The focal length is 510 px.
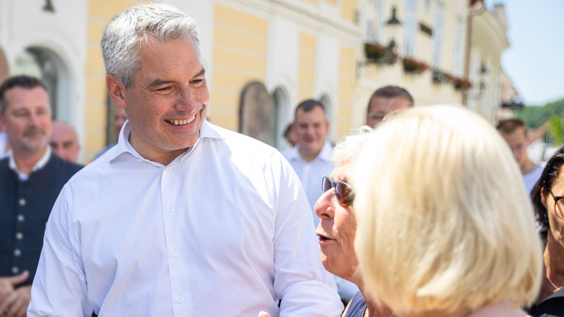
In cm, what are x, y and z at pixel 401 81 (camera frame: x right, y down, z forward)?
(347, -223, 1484)

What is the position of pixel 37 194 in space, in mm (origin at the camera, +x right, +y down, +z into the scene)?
(-1567, 232, 3287)

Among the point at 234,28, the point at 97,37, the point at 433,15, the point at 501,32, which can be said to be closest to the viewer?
the point at 97,37

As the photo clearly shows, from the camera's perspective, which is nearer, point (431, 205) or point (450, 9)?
point (431, 205)

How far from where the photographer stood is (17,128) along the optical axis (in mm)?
3521

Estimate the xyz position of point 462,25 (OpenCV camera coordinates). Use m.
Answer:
(7.31, -5.39, 20.75)

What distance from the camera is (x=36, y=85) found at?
3615mm

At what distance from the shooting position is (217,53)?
24.4 ft

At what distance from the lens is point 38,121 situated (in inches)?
139

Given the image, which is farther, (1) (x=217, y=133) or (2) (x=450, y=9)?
(2) (x=450, y=9)

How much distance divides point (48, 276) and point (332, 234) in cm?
101

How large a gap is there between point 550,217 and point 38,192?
2912 mm

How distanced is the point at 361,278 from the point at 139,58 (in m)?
1.08

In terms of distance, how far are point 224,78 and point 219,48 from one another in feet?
1.42

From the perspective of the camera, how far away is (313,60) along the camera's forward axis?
33.6 feet

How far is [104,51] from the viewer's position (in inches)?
79.1

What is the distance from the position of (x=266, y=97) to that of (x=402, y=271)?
7.63m

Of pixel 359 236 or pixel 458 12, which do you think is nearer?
pixel 359 236

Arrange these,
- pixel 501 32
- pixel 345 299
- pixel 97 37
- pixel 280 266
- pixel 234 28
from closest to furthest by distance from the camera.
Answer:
pixel 280 266 < pixel 345 299 < pixel 97 37 < pixel 234 28 < pixel 501 32

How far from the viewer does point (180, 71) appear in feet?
5.98

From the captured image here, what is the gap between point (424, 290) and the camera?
0.97m

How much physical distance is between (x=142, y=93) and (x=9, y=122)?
2.17 meters

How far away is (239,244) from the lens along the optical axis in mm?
1788
